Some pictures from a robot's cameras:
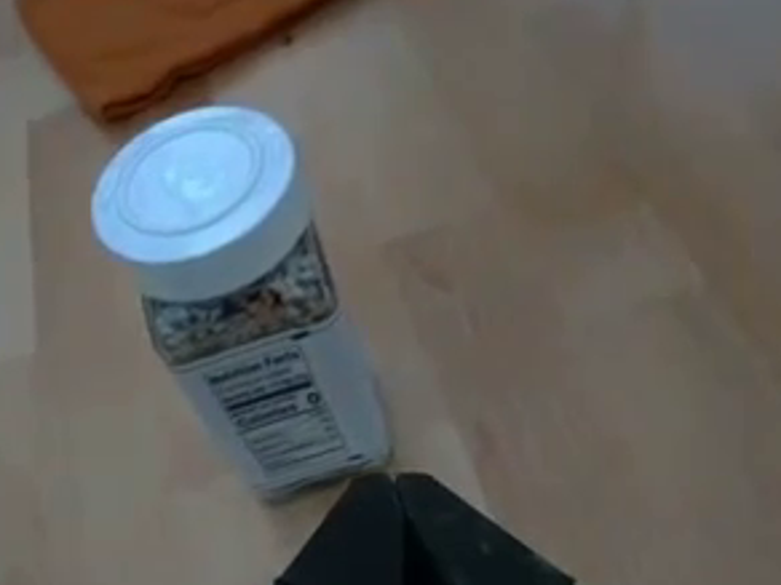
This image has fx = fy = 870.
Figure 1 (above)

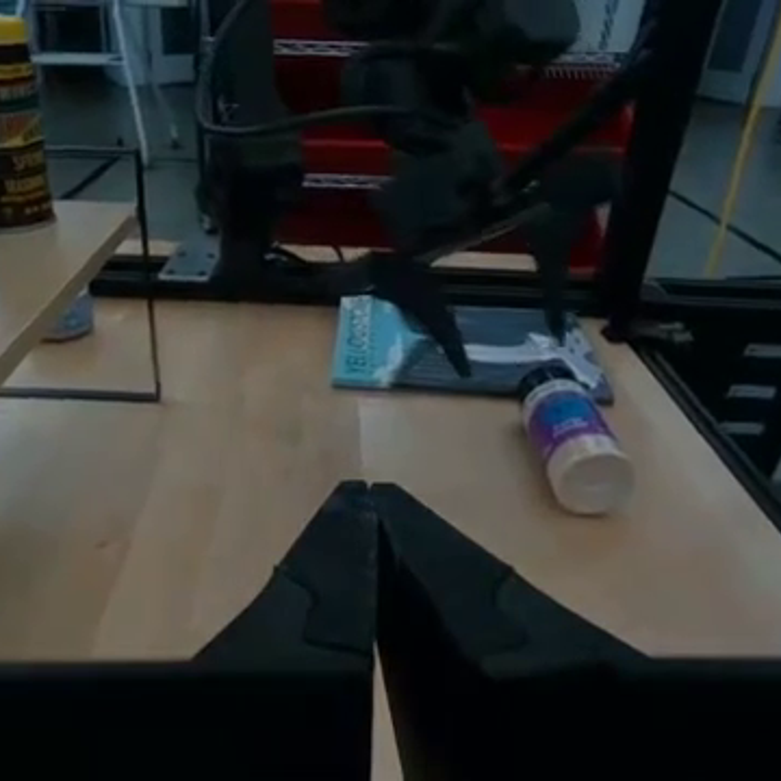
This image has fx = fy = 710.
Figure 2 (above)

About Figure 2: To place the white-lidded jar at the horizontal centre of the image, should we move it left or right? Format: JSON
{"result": "left"}
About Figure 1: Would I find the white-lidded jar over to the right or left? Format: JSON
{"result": "left"}
